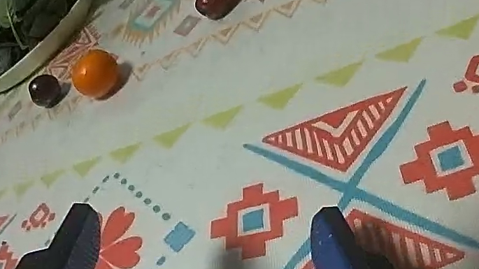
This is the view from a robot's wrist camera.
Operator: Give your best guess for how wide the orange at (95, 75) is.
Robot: roughly 3.1 cm
